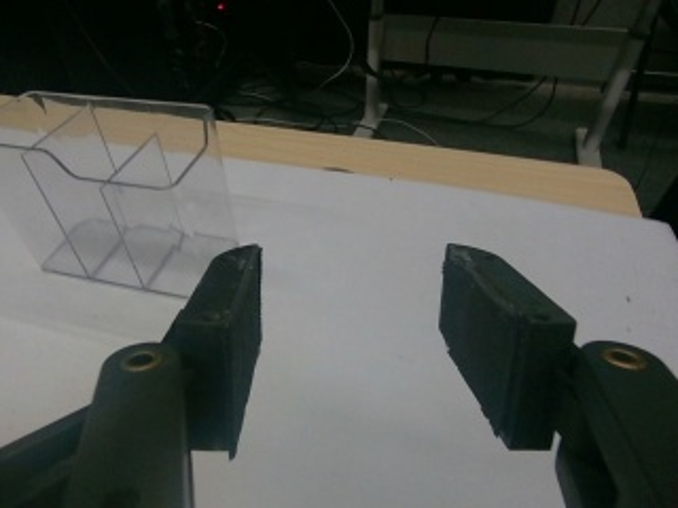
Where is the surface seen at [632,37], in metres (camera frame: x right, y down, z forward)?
(0.806, -0.599, 1.311)

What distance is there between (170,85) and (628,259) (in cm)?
154.4

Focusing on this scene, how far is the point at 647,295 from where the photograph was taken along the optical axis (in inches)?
11.42

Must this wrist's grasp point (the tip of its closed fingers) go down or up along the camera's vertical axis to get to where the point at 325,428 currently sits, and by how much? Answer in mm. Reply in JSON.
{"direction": "down", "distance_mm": 80}

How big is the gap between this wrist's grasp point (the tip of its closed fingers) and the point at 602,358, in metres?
0.06

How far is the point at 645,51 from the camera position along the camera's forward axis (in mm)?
1510

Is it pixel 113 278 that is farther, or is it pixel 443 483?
pixel 113 278

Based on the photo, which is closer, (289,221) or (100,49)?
(289,221)

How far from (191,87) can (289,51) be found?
0.41 m

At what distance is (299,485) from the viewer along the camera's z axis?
20.7 cm

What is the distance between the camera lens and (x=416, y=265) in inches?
12.08

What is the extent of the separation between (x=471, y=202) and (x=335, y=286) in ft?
0.43

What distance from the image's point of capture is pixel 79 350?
257 mm

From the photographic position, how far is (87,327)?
0.27 m

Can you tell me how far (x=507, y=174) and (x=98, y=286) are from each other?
347mm

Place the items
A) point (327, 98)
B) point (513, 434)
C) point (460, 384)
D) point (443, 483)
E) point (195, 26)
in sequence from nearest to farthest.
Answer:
point (513, 434) < point (443, 483) < point (460, 384) < point (195, 26) < point (327, 98)

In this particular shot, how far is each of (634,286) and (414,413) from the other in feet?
0.55

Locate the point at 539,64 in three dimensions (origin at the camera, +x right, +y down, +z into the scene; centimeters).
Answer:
(62.6, -59.6, 147.9)

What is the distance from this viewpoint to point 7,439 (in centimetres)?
21.9

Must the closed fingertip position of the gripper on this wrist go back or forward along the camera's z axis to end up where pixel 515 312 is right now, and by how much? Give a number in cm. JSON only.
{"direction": "back", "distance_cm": 3.8}

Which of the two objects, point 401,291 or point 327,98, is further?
point 327,98

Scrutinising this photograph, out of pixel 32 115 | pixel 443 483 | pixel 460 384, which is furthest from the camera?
pixel 32 115

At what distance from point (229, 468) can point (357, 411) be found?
2.64 inches

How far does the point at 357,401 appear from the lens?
0.780 feet

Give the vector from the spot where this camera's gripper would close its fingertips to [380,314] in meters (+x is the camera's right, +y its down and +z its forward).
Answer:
(0.023, 0.030, 0.165)

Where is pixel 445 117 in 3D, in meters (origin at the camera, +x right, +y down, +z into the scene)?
(0.404, -0.520, 1.776)

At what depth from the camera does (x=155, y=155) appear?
0.27 meters
